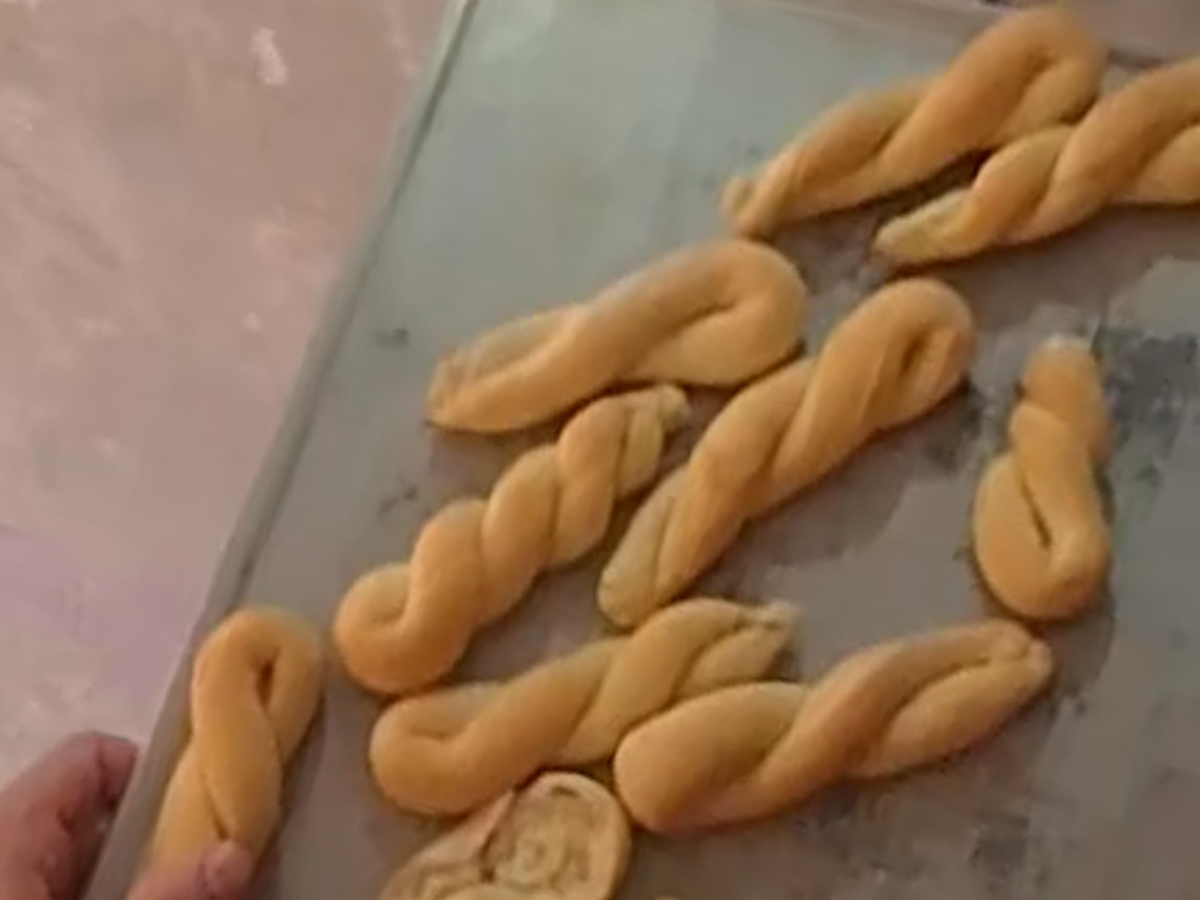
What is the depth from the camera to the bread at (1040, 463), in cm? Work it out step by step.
Edges: (1059, 336), (1058, 625)
Physical span across the line of sight ~ 8.9 cm
Apparent span = sqrt((1059 - 1058)**2 + (625 - 336)**2) = 289 px
Focal length ~ 1710 px
Distance = focal length * physical span / apparent span = 1710 * 8.9 / 289 = 52.7 cm
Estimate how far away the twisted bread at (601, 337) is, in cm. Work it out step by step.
Edges: (439, 431), (802, 279)
Physical span across the line of sight ~ 12.8 cm
Apparent span = sqrt((802 - 439)**2 + (431 - 279)**2) = 394 px
Distance = focal length * physical span / apparent span = 1710 * 12.8 / 394 = 55.6 cm
